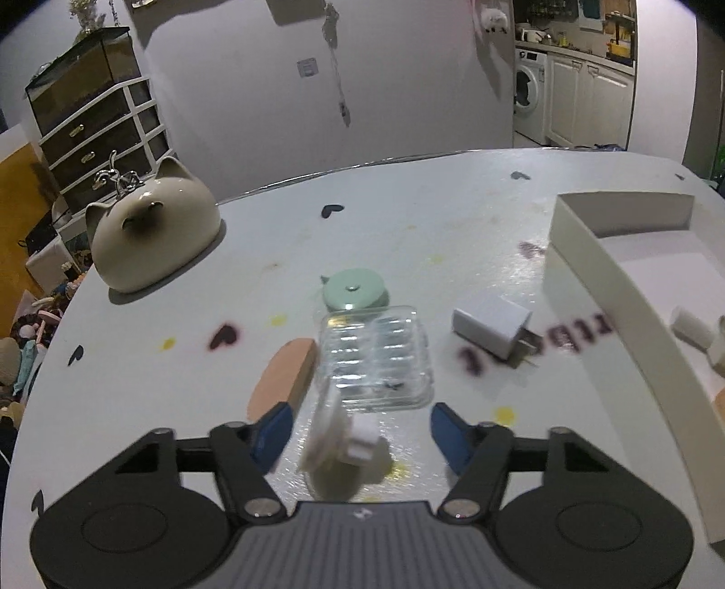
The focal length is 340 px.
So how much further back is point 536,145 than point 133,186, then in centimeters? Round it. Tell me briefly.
194 centimetres behind.
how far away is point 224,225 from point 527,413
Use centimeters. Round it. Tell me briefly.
Best guess: 41 centimetres.
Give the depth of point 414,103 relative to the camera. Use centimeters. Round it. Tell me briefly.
Roughly 88 centimetres.
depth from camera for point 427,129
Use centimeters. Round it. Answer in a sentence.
The depth is 96 centimetres.
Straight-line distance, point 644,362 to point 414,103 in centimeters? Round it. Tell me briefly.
102 centimetres
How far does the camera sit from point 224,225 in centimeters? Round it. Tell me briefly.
41 centimetres from the camera.
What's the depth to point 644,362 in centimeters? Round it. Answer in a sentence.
It's 18 centimetres away.
